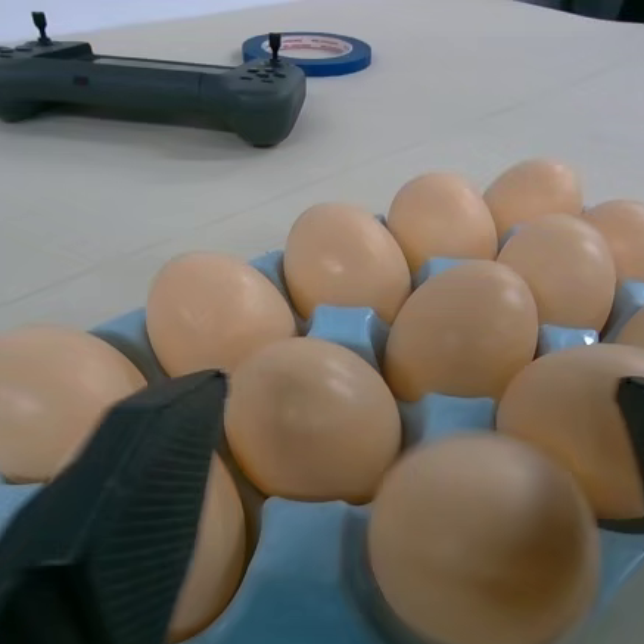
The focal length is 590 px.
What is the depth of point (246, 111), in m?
0.340
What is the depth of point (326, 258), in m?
0.165
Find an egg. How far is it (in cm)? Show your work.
Pixel: (482, 541)
Opposite edges: (398, 462), (566, 629)
Span in the image = √((566 − 398)² + (629 − 462)²) = 237 px
True span ≈ 4.0 cm
Depth = focal length × true span / span in the image = 590 × 4.0 / 237 = 10.0 cm
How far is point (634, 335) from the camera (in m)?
0.154
